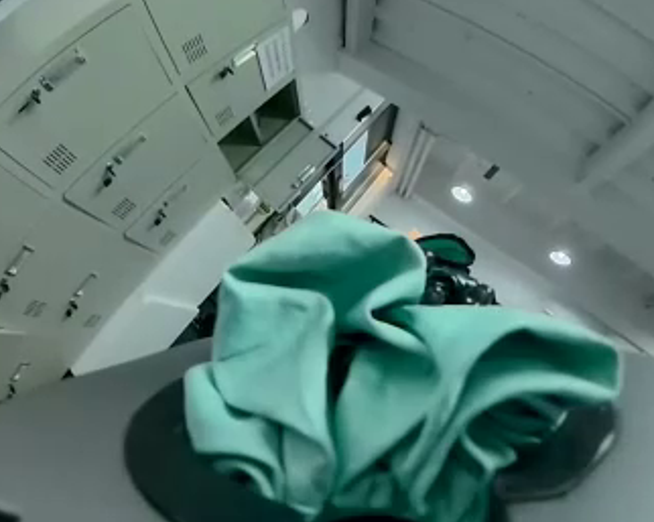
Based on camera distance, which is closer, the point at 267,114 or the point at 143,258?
the point at 143,258

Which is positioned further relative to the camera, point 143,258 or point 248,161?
point 248,161

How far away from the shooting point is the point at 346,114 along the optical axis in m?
2.784

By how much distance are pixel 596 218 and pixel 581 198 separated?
0.637 ft

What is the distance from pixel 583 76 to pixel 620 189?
885mm

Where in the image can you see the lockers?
(45, 171)

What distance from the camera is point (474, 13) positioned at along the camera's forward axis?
1.238 m

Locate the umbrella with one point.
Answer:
[390, 380]

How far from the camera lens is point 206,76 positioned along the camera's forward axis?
78.3 centimetres

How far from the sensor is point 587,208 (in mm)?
1587

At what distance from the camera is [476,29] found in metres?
1.324

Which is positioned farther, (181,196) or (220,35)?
(181,196)

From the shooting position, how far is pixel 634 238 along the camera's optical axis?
4.863ft

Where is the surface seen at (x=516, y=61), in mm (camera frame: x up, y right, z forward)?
(1127, 1125, 1335)

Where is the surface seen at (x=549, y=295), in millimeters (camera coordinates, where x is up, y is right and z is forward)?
(-1062, 5114, 6273)

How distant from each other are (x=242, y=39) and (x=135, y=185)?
1.869 feet

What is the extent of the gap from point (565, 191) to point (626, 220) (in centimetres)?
50.8

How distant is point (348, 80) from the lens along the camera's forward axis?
232.8 centimetres

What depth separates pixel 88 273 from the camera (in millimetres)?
946
